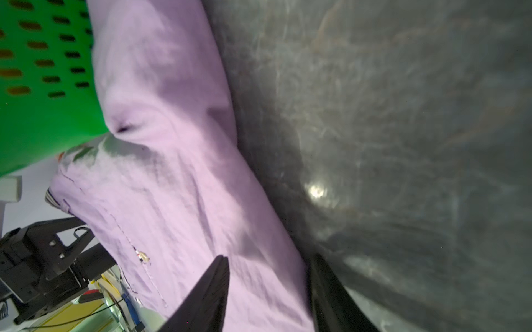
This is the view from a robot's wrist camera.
Question: Determine if the basket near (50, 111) is positioned left of the end effector. (Y/N)
Answer: Y

Question: How far forward of the tool tip is the basket, along the tool axis in centimetres? Round it. Use a full sentence.
Answer: Looking down the gripper's axis, the fingertips are behind the basket by 4 centimeters.

